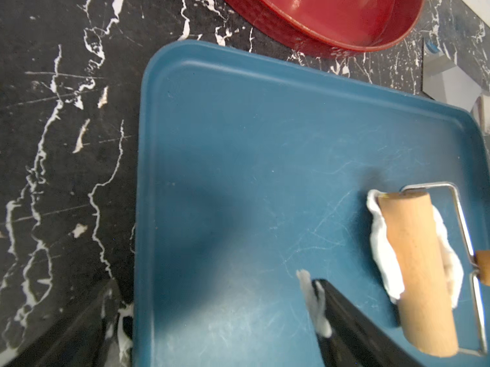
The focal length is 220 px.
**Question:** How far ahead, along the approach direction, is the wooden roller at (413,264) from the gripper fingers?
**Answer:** about 50 mm

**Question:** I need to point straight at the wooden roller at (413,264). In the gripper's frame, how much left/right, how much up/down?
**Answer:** right: 145 mm, down: 44 mm

